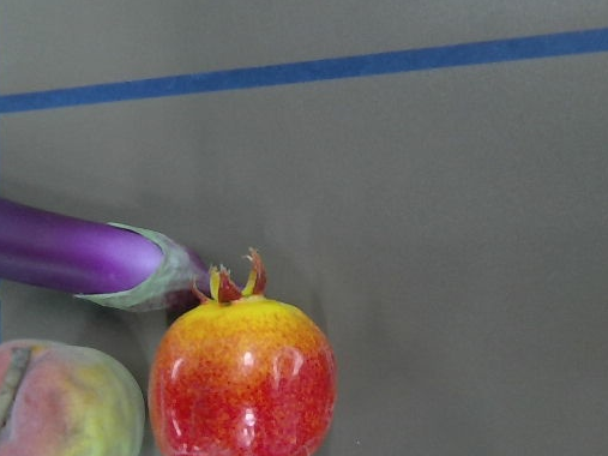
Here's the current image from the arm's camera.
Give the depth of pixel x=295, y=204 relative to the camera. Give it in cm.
27.1 centimeters

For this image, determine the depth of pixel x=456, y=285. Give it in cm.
25.3 centimeters

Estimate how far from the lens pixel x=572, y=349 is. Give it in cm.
24.2 centimeters

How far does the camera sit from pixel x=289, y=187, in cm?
27.2 centimeters

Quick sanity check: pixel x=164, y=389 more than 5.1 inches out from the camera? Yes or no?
yes

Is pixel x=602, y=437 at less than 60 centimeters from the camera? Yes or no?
yes

